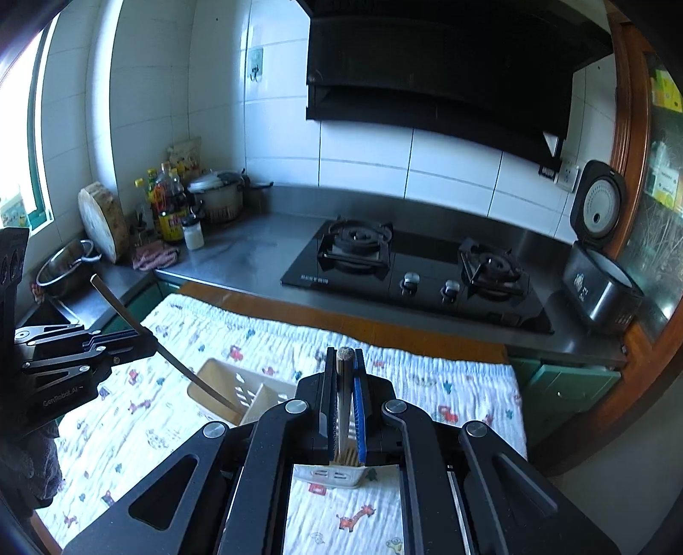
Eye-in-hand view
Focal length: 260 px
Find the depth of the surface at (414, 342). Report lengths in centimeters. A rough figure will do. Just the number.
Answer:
49
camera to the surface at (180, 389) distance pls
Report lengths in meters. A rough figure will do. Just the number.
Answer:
0.36
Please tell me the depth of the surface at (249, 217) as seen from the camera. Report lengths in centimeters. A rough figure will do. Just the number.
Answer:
99
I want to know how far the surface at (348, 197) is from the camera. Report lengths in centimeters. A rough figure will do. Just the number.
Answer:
94
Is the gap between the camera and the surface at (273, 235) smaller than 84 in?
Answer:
yes
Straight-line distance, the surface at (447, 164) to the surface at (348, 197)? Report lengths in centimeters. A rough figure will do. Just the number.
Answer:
39
